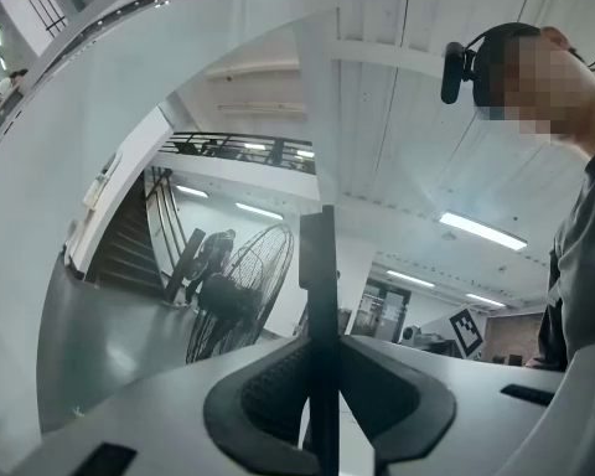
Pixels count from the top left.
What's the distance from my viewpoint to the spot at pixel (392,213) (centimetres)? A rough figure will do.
268
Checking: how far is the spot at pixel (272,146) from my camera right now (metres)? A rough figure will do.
3.93
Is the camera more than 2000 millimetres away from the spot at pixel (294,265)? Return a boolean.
true
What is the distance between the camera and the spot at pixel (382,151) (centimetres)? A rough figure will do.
185
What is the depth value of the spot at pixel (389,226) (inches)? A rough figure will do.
119
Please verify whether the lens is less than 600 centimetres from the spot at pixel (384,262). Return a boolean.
true
